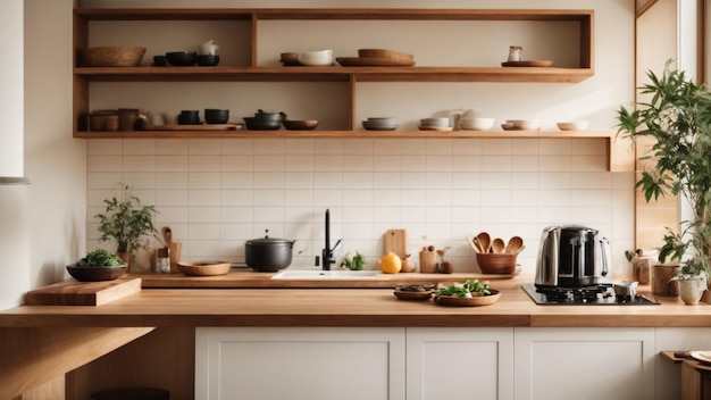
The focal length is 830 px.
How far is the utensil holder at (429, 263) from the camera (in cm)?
526.2
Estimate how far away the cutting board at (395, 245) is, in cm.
536.3
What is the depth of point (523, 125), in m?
5.059
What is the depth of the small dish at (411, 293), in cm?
410.9
